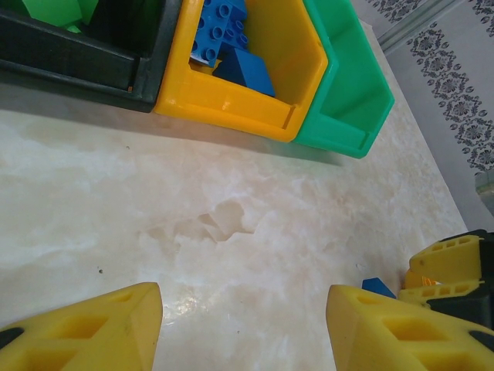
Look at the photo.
| jaws-to-yellow bin seen at (280, 31) translation (mm; positive means right and down and forward) | [+30, -79, +214] |
| sideways and up-down fingertip shift to the blue lego seen at (244, 69) (mm; use signs: + is right and down) | [+0, -52] |
| sideways alignment to the black container seen at (112, 65) (mm; use signs: + is right) | -65 |
| estimated depth of the black container seen at (112, 65) (mm) | 148 |
